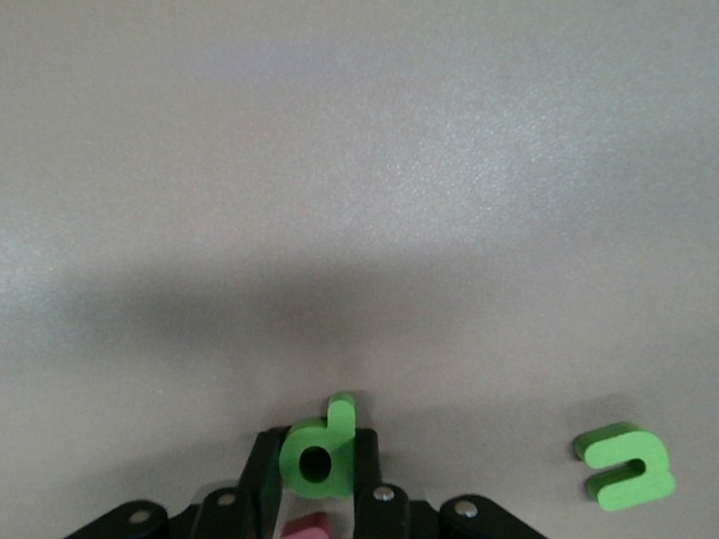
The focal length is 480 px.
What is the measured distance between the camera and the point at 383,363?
0.500 feet

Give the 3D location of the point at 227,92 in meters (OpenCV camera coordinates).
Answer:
(-0.041, -0.054, 0.147)

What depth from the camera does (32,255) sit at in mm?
151

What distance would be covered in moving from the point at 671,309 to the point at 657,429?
1.54 inches

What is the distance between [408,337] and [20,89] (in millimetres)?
144

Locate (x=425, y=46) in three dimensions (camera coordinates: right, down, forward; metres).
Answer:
(0.020, -0.067, 0.146)

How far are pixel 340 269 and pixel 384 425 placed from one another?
0.053 metres

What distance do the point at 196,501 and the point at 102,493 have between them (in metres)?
0.032

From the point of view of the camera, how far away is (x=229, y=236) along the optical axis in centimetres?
15.0

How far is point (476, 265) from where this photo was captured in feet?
0.493

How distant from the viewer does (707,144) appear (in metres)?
0.148

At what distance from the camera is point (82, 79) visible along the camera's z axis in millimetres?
147

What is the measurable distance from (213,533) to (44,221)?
113mm

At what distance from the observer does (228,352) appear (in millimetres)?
153

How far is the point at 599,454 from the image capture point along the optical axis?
5.78 inches

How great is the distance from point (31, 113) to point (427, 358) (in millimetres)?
146

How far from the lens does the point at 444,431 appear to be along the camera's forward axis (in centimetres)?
15.4

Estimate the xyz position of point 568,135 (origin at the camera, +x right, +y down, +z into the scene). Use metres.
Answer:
(0.063, -0.041, 0.148)
